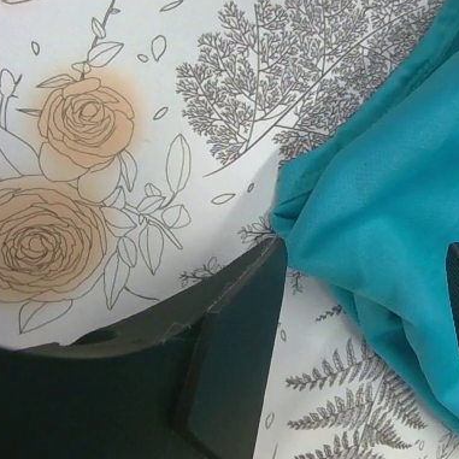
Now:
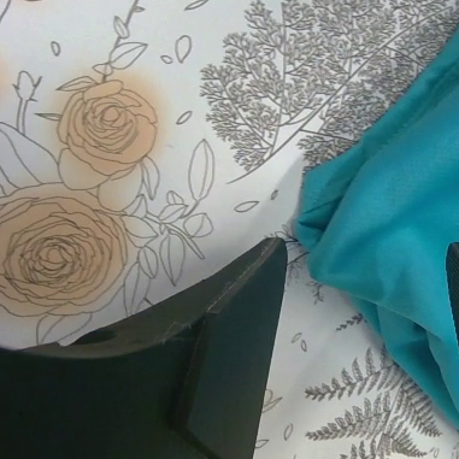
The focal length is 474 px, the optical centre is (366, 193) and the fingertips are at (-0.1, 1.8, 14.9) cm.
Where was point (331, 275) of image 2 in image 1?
[305, 262]
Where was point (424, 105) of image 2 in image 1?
[397, 100]
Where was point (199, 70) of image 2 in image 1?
[174, 68]
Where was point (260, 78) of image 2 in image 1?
[235, 76]
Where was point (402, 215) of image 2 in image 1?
[373, 203]
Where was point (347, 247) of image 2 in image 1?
[318, 235]
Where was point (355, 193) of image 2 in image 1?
[325, 182]
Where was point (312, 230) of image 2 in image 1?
[287, 221]
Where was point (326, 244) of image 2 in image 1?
[299, 233]
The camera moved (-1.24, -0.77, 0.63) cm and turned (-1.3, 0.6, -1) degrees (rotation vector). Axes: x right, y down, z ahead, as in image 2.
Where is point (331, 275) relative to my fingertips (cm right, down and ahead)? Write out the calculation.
In image 1: (305, 262)
Lens distortion: small
With the camera's turn undone = (305, 262) rotated by (1.3, -0.6, 1) degrees = (299, 250)
Parallax in x = 299 - 331 = -32 px
Pixels from centre = 299 - 366 = -67 px
Depth = (focal length * move right - pixels from centre * move ahead) / parallax = (474 * (-1.24) - (-67) * 0.63) / (-32) = (-587.76 - (-42.21)) / (-32) = -545.55 / (-32) = 17.0 cm
Right of the camera = (x - centre x) * depth / focal length = (331 - 366) * 17.0 / 474 = -1.3 cm
Down from the camera = (y - centre y) * depth / focal length = (275 - 193) * 17.0 / 474 = 2.9 cm
Offset = (right, down, depth) - fingertips = (-1.3, 2.9, 17.0) - (-0.1, 1.8, 14.9) = (-1.2, 1.1, 2.1) cm
Is that point where the fingertips would close? no
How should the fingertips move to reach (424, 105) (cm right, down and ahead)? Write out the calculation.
In image 1: (397, 100)
Lens distortion: small
With the camera's turn undone = (397, 100) rotated by (1.3, -0.6, 1) degrees = (394, 89)
Parallax in x = 394 - 424 = -30 px
Pixels from centre = 394 - 366 = 28 px
Depth = (focal length * move right - pixels from centre * move ahead) / parallax = (474 * (-1.24) - 28 * 0.63) / (-30) = (-587.76 - 17.64) / (-30) = -605.4 / (-30) = 20.2 cm
Right of the camera = (x - centre x) * depth / focal length = (424 - 366) * 20.2 / 474 = 2.5 cm
Down from the camera = (y - centre y) * depth / focal length = (105 - 193) * 20.2 / 474 = -3.8 cm
Offset = (right, down, depth) - fingertips = (2.5, -3.8, 20.2) - (-0.1, 1.8, 14.9) = (2.6, -5.6, 5.3) cm
Is that point where the fingertips would close? no
